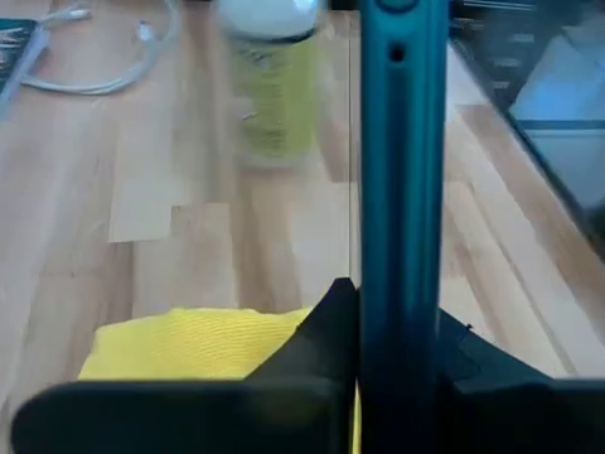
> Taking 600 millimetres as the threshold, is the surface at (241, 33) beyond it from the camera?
no
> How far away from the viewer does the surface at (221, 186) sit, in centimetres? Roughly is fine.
The surface at (221, 186) sits about 36 centimetres away.
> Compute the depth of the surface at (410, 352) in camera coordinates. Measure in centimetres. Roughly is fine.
It's 6 centimetres away.
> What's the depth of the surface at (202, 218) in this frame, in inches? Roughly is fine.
Maybe 13 inches.
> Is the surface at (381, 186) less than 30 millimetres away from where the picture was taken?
no
